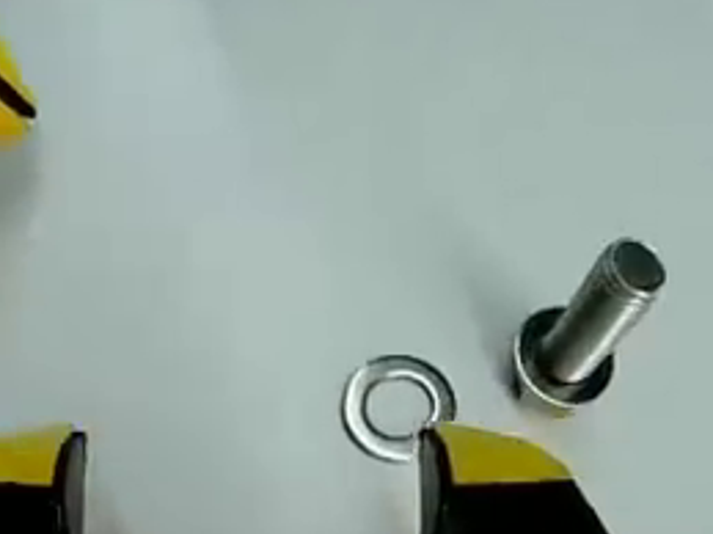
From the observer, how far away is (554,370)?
17.6 centimetres

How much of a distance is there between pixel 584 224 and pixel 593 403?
7.9 cm

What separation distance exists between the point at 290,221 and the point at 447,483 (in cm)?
14.5

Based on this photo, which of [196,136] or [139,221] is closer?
[139,221]

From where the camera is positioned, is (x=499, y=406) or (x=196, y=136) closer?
(x=499, y=406)

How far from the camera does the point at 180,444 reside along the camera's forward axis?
6.83 inches

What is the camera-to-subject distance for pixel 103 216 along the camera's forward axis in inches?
8.70

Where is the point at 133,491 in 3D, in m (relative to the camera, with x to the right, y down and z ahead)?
(-0.065, 0.073, 0.163)

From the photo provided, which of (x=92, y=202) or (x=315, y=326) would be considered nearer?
(x=315, y=326)

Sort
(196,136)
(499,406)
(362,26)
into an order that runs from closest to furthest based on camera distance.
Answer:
(499,406)
(196,136)
(362,26)

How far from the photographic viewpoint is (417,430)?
18.3 centimetres

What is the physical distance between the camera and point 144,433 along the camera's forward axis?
17.4 centimetres

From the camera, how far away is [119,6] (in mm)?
312

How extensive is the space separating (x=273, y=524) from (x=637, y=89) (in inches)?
10.96

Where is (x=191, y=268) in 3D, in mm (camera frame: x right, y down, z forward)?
(-61, 1, 211)

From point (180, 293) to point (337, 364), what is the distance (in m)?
0.06

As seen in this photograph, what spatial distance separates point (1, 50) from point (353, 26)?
0.619ft

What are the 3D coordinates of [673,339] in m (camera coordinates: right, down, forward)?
(0.126, 0.032, 0.205)

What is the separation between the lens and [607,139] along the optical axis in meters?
0.26

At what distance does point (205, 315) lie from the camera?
0.20m

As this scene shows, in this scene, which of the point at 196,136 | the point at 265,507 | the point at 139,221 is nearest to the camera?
the point at 265,507

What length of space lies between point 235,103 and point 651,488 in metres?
0.24

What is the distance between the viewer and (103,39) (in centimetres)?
29.2
